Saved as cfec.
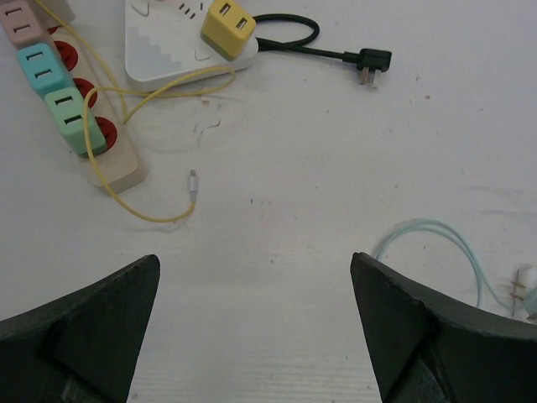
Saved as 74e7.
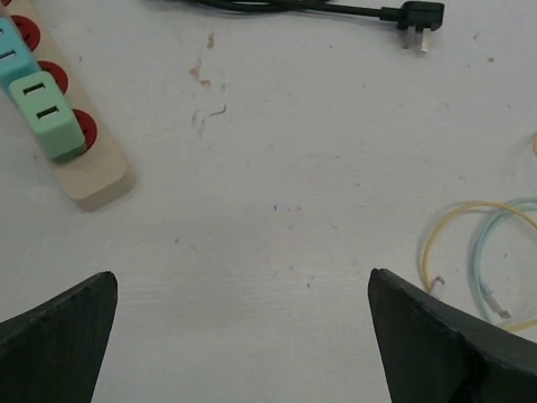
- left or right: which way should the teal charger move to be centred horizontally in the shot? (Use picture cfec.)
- Right.
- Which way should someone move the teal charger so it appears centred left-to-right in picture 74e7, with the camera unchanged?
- Right.
